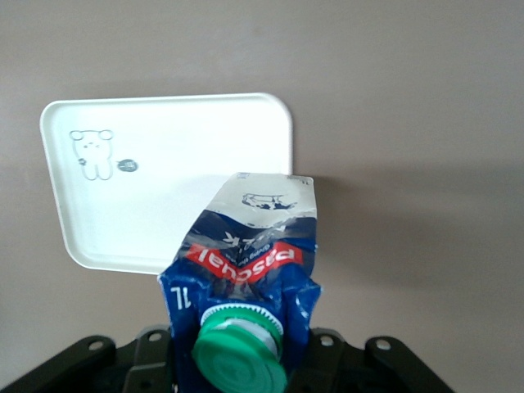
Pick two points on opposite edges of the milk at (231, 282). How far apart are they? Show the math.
Actual size ≈ 5.7 cm
Endpoints: (160, 282), (315, 282)
Size in pixels = 315 − 160 = 155 px
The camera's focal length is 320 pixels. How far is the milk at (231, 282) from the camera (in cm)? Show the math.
Depth = focal length × actual size ÷ size in pixels = 320 × 5.7 ÷ 155 = 11.8 cm
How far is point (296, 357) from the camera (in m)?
0.107
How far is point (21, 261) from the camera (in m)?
0.451
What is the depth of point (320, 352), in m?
0.109
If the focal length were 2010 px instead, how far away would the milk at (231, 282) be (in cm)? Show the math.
Depth = focal length × actual size ÷ size in pixels = 2010 × 5.7 ÷ 155 = 73.9 cm
